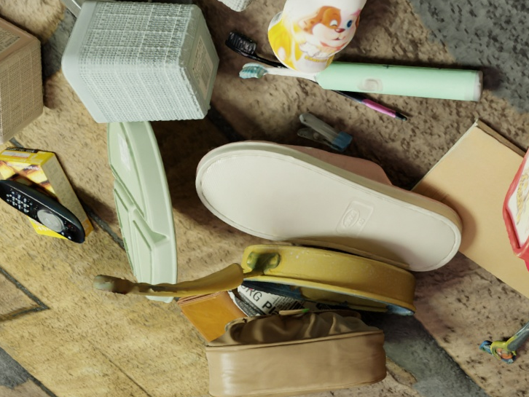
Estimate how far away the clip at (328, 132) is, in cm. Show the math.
Edge pixels: (298, 117), (350, 143)
True span ≈ 5.8 cm
Span in the image = √((350 − 298)² + (143 − 117)²) = 58 px
Focal length ≈ 670 px
Distance from the camera = focal length × true span ÷ span in the image = 670 × 5.8 ÷ 58 = 67.0 cm
